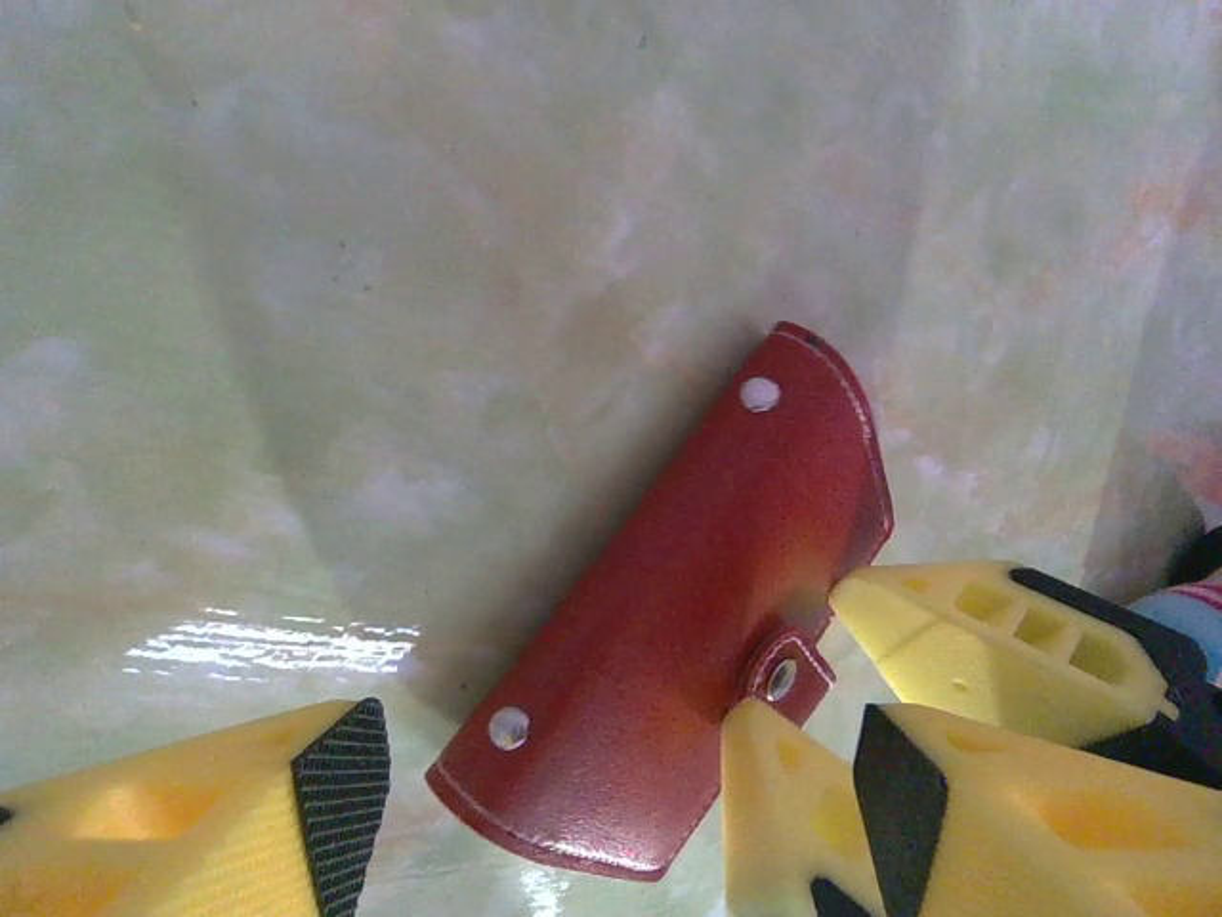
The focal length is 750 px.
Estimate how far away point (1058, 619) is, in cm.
15.7
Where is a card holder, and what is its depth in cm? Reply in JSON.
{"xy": [669, 574], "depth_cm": 13.2}
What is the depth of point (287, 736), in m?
0.078
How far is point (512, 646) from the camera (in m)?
0.140
